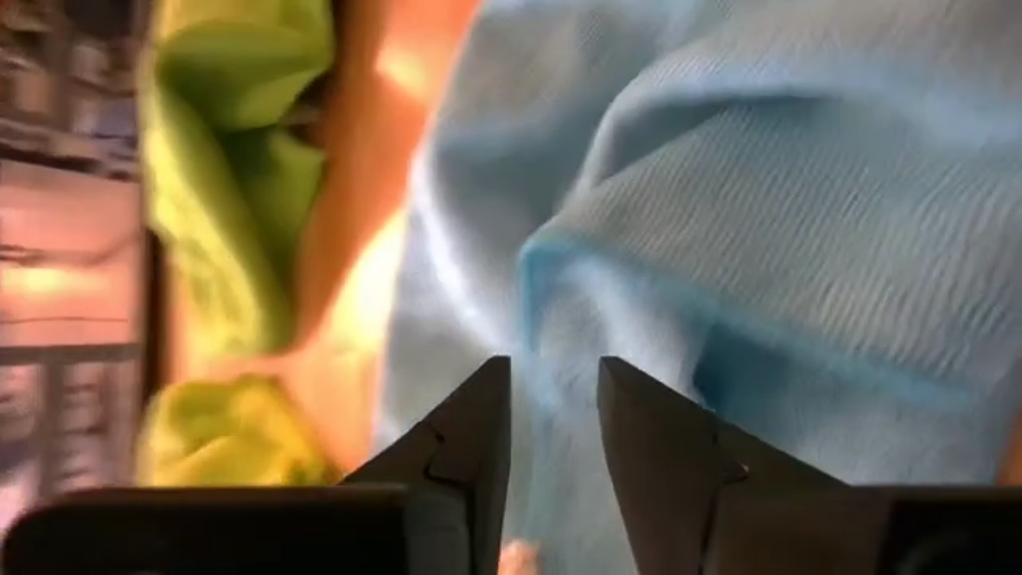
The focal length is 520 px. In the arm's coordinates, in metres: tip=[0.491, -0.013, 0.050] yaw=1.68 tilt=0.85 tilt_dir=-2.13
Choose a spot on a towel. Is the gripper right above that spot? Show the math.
Towel: at (714, 182)
Spot straight below the gripper: (654, 378)
Offset right in the image ≈ 0.022 m
Offset up in the image ≈ 0.047 m
Image right, in the arm's axes = (cos(yaw), sin(yaw)) = (cos(1.68), sin(1.68)) = (-0.109, 0.994)
Image up, in the arm's axes = (-sin(yaw), cos(yaw)) = (-0.994, -0.109)
Move = offset right × image right + offset up × image up = 0.022 × (-0.109, 0.994) + 0.047 × (-0.994, -0.109) = (-0.049, 0.017) m
Goal = tip + move = (0.491, -0.013) + (-0.049, 0.017) = (0.442, 0.004) m
Length of the move = √((-0.049)² + 0.017²) = 0.052 m
Lined up (within 0.02 m)? 0.052 ≥ 0.02, so no
